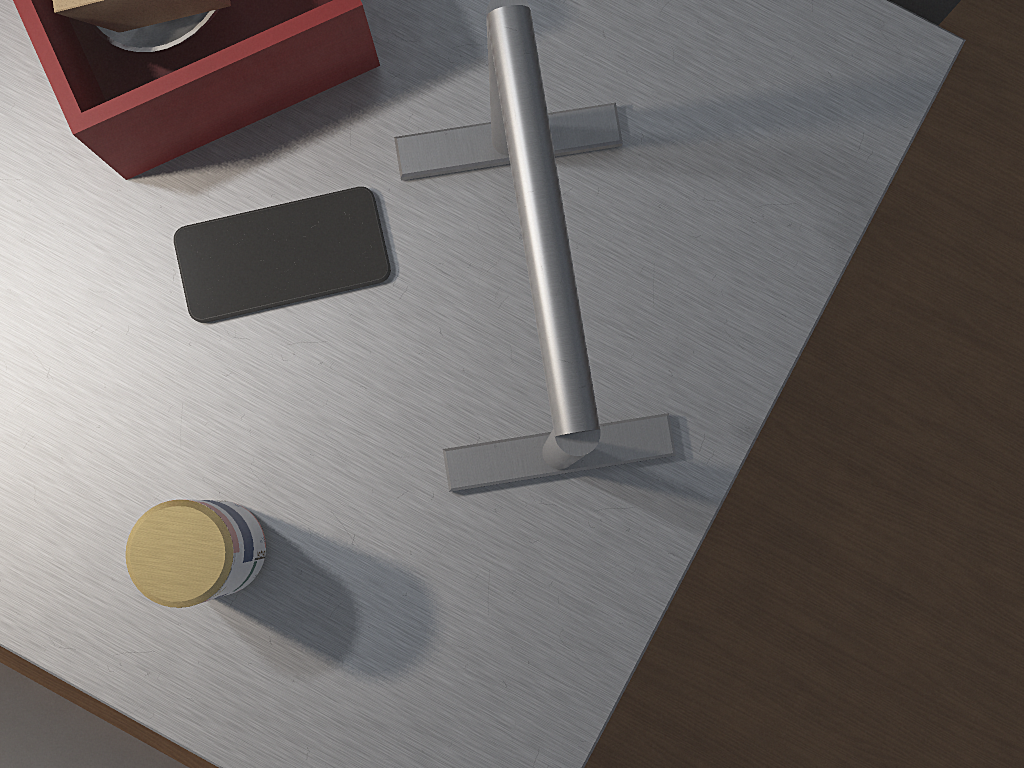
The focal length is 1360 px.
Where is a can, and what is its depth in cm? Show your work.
Position in the image: (194, 551)
Edge pixels: (195, 500), (195, 604)
Size in the image = 604 − 500 = 104 px
True size ≈ 6.3 cm
Depth = focal length × true size ÷ size in the image = 1360 × 6.3 ÷ 104 = 82.4 cm
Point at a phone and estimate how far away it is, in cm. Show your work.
Position in the image: (281, 254)
Edge pixels: (181, 277), (382, 231)
Size in the image = √((382 − 181)² + (277 − 231)²) = 206 px
True size ≈ 14.5 cm
Depth = focal length × true size ÷ size in the image = 1360 × 14.5 ÷ 206 = 95.7 cm
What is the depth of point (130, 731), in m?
1.543
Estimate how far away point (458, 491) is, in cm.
95.5
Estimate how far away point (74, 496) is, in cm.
95.4
